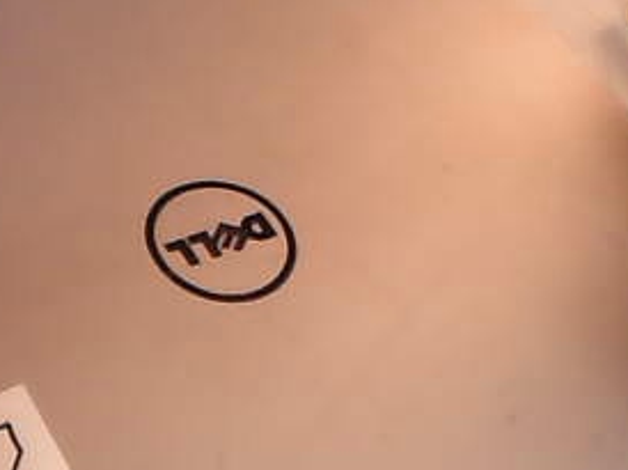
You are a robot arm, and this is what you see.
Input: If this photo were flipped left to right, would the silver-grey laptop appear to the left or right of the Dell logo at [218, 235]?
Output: left
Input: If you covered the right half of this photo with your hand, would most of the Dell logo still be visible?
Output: yes
